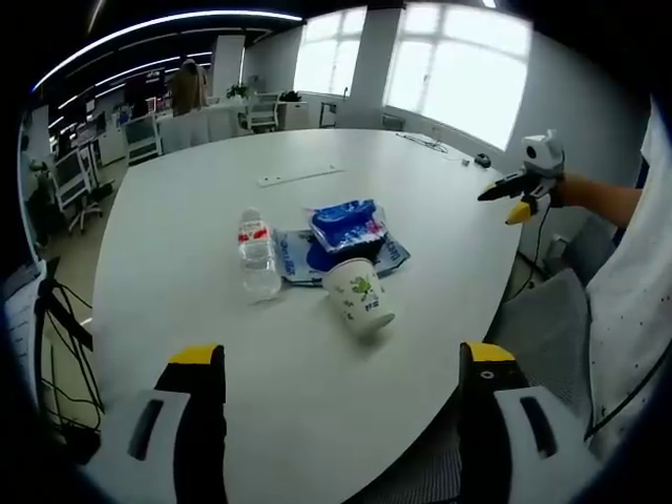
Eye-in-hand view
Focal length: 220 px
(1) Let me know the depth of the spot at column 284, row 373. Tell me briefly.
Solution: About 21.3 cm.
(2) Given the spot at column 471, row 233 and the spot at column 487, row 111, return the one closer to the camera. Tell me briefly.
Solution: Should be the spot at column 471, row 233.
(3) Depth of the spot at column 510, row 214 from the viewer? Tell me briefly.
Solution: 26.3 cm, roughly.
